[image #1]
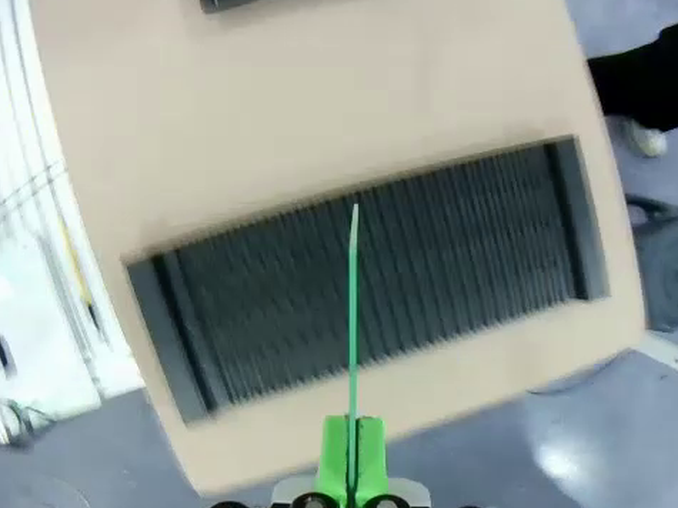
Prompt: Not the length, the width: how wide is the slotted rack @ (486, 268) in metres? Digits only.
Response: 0.174

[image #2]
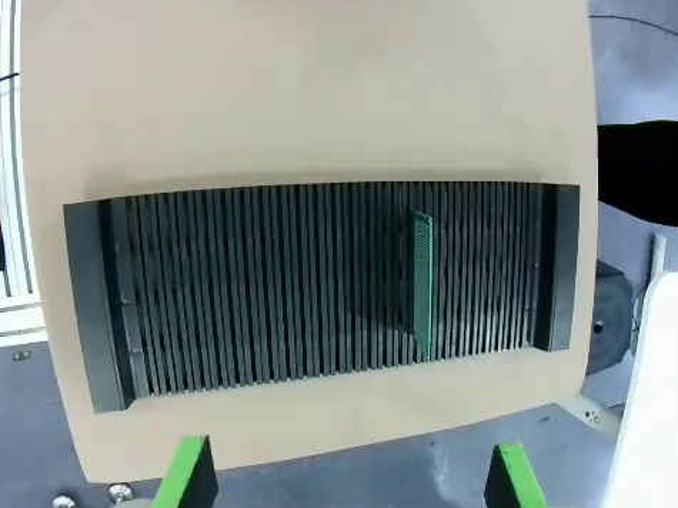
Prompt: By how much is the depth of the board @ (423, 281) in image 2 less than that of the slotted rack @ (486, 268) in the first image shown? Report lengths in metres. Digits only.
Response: 0.080

